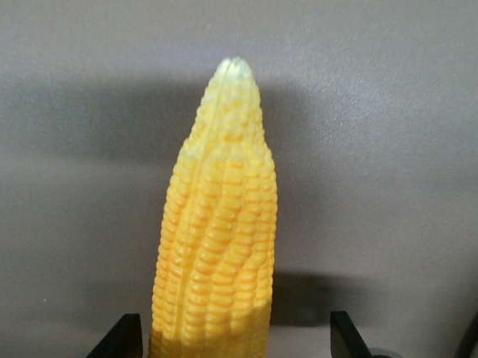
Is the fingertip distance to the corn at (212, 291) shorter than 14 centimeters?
Yes.
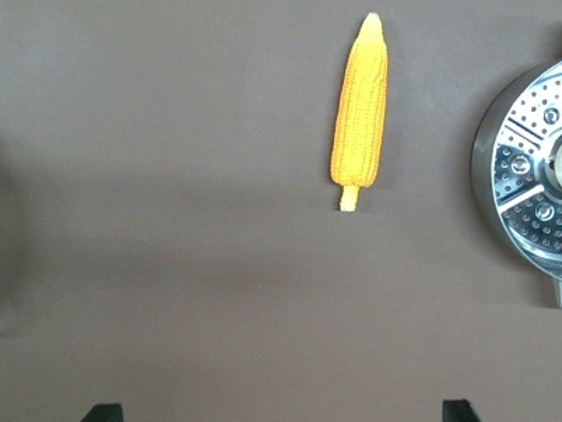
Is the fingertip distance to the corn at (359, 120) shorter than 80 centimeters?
Yes.
